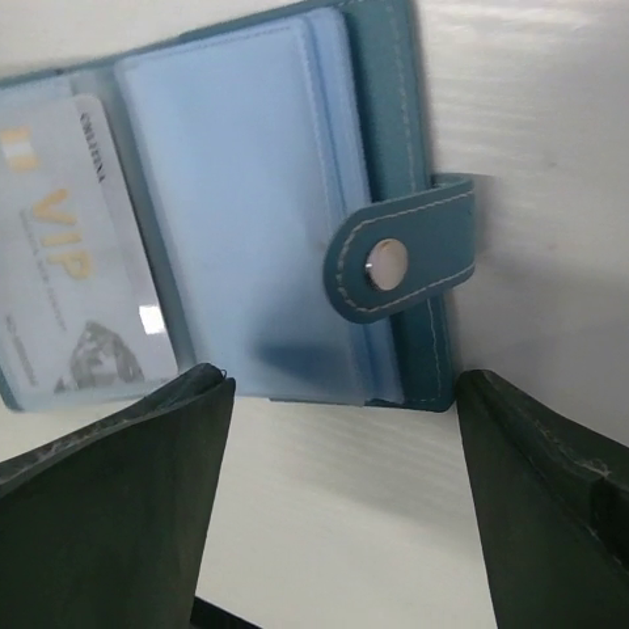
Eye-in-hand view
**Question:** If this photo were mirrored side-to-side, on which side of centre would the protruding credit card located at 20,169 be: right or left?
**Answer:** right

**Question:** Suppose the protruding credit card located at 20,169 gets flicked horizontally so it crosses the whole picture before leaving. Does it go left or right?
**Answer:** right

